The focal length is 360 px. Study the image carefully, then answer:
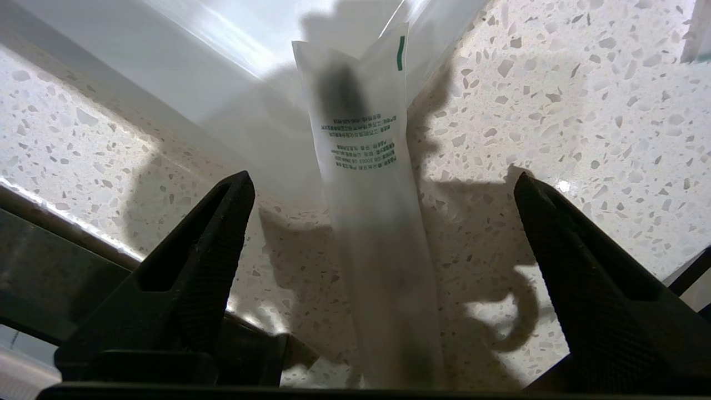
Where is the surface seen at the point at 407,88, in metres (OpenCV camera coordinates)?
(0.018, -0.041, 0.127)

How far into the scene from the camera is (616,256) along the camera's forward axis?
86 millimetres

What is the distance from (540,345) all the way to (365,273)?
0.090 metres

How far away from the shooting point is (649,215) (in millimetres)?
138

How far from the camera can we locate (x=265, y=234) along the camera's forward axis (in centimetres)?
15.0

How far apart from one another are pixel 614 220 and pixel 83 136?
0.208 m

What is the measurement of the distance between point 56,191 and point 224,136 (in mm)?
70

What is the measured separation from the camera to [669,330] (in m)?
0.068

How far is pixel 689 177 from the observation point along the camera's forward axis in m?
0.132

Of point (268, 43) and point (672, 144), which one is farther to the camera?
point (268, 43)

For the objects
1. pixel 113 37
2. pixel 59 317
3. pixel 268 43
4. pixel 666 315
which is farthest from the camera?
pixel 268 43

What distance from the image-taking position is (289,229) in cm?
14.9

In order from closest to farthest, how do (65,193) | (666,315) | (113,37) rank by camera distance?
(666,315)
(65,193)
(113,37)

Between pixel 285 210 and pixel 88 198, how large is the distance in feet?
0.265

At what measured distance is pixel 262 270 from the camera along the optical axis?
0.514 feet

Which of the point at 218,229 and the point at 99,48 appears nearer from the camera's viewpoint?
the point at 218,229

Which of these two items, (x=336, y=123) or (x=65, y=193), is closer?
(x=336, y=123)

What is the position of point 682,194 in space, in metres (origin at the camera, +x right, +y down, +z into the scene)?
(0.122, -0.004, 0.134)

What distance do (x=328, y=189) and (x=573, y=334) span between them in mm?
92

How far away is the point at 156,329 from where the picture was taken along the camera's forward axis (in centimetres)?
6.8

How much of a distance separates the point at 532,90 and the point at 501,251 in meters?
0.063

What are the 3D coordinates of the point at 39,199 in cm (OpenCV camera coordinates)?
(-13.1, -0.2, 14.7)

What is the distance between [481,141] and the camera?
0.130m
